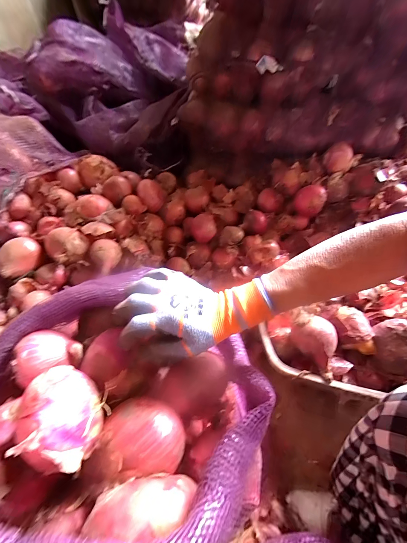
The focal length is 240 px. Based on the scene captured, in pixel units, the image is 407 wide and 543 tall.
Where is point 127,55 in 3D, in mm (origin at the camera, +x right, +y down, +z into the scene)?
(-361, -1023, 1162)

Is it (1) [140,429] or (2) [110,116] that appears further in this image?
(2) [110,116]

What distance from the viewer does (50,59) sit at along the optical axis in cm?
89.8

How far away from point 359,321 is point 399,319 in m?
0.072

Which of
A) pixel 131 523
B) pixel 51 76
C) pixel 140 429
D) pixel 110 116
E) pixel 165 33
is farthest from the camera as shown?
pixel 165 33

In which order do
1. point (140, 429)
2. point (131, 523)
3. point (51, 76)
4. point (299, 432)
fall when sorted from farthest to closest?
point (51, 76) → point (299, 432) → point (140, 429) → point (131, 523)

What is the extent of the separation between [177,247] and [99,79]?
0.828m

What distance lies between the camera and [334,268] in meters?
0.252

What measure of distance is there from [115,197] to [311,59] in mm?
679

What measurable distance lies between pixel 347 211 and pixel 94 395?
86.5cm

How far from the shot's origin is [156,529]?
179mm

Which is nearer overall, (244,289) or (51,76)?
(244,289)

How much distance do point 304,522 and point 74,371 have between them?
17.82 inches

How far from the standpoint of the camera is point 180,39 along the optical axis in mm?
1318

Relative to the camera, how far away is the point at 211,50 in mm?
716

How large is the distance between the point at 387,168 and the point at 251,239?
44.4 centimetres

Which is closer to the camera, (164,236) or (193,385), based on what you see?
(193,385)

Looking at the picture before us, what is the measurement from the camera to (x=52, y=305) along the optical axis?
11.81 inches

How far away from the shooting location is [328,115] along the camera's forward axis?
78.1cm

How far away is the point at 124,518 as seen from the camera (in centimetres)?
18.1

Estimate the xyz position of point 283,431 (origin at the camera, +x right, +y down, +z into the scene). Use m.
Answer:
(0.168, 0.339, 0.500)

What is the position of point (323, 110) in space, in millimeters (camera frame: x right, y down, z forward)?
(381, -509, 779)

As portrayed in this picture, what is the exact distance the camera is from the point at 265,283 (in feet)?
0.896
